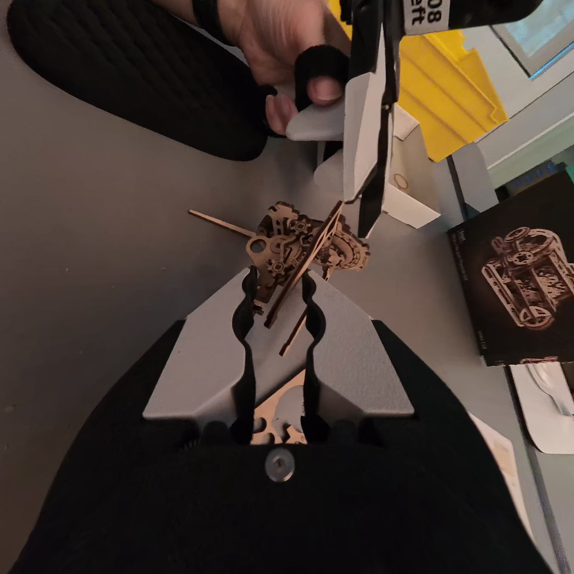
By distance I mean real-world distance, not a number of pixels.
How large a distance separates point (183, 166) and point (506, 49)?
338.0 centimetres

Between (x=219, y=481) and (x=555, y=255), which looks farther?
(x=555, y=255)

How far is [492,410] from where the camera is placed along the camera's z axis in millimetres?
287

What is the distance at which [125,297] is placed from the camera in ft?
0.481

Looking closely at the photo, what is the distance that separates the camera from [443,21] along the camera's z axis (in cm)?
17.7

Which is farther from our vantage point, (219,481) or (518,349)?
(518,349)

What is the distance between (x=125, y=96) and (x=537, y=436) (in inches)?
21.37

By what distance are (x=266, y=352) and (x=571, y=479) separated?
1.462 ft

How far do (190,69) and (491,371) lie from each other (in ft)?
1.493

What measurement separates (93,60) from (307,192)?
18.7cm

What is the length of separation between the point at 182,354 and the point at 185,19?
29.5cm

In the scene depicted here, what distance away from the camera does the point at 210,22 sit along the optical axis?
0.202m

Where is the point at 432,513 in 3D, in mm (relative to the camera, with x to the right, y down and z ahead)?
(25, 40, 43)

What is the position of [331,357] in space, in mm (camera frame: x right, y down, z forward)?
(14, 22, 79)

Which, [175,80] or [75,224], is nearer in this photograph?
[75,224]

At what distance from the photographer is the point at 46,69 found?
0.163 meters

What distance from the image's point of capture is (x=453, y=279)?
0.348m

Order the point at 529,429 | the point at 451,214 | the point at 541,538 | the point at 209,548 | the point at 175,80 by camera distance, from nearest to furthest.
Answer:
the point at 209,548 < the point at 175,80 < the point at 541,538 < the point at 529,429 < the point at 451,214

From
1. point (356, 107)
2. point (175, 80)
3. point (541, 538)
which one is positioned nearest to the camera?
point (356, 107)

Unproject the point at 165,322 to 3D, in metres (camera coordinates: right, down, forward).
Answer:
(-0.075, 0.022, 0.152)

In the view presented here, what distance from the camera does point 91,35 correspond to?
17.6 centimetres

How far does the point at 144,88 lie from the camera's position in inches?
7.25

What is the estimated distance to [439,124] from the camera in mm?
395
